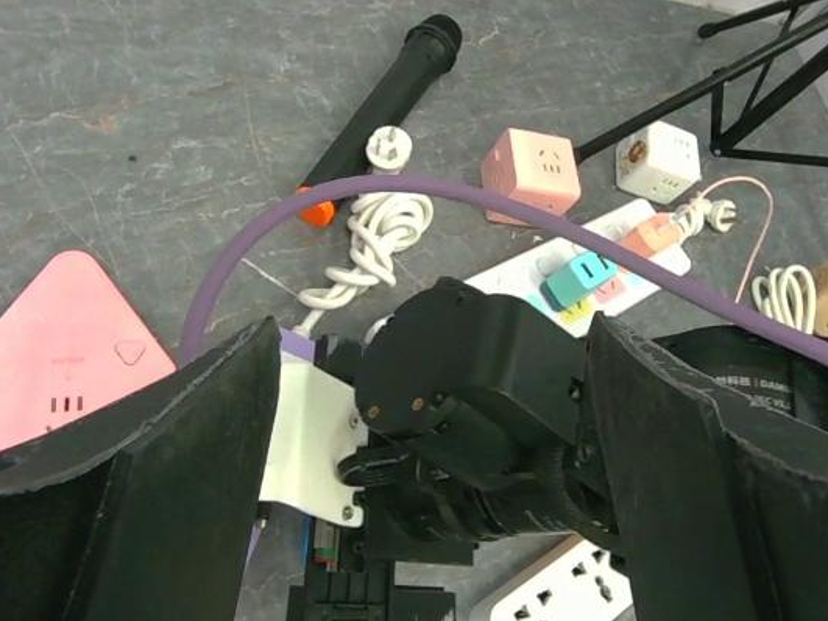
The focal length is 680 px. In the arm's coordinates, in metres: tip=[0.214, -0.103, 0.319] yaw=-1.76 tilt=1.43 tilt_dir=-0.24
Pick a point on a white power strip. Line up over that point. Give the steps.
White power strip: pixel (568, 590)
Spot straight below the gripper: (252, 533)
Error right in the image ≈ 0.195 m
Error up in the image ≈ -0.028 m
Image right, in the arm's axes = (cos(yaw), sin(yaw)) = (cos(-1.76), sin(-1.76)) = (-0.188, -0.982)
Image up, in the arm's axes = (-sin(yaw), cos(yaw)) = (0.982, -0.188)
Move = error right * image right + error up * image up = 0.195 * (-0.188, -0.982) + (-0.028) * (0.982, -0.188) = (-0.064, -0.186) m
Target = tip + move = (0.214, -0.103) + (-0.064, -0.186) = (0.150, -0.289) m
Distance to move = sqrt((-0.064)^2 + (-0.186)^2) = 0.197 m
Lined up already (within 0.02 m)? 0.197 >= 0.02, so no
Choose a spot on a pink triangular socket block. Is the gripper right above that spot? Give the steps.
Pink triangular socket block: pixel (67, 353)
Spot straight below the gripper: (252, 533)
Error right in the image ≈ -0.117 m
Error up in the image ≈ 0.081 m
Image right, in the arm's axes = (cos(yaw), sin(yaw)) = (cos(-1.76), sin(-1.76)) = (-0.188, -0.982)
Image up, in the arm's axes = (-sin(yaw), cos(yaw)) = (0.982, -0.188)
Move = error right * image right + error up * image up = -0.117 * (-0.188, -0.982) + 0.081 * (0.982, -0.188) = (0.102, 0.100) m
Target = tip + move = (0.214, -0.103) + (0.102, 0.100) = (0.316, -0.003) m
Distance to move = sqrt(0.102^2 + 0.100^2) = 0.143 m
Lined up (within 0.02 m)? 0.143 >= 0.02, so no
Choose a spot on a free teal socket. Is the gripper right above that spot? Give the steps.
Free teal socket: pixel (573, 283)
Spot straight below the gripper: (252, 533)
Error right in the image ≈ 0.196 m
Error up in the image ≈ 0.172 m
Image right, in the arm's axes = (cos(yaw), sin(yaw)) = (cos(-1.76), sin(-1.76)) = (-0.188, -0.982)
Image up, in the arm's axes = (-sin(yaw), cos(yaw)) = (0.982, -0.188)
Move = error right * image right + error up * image up = 0.196 * (-0.188, -0.982) + 0.172 * (0.982, -0.188) = (0.132, -0.225) m
Target = tip + move = (0.214, -0.103) + (0.132, -0.225) = (0.346, -0.328) m
Distance to move = sqrt(0.132^2 + (-0.225)^2) = 0.261 m
Lined up (within 0.02 m)? 0.261 >= 0.02, so no
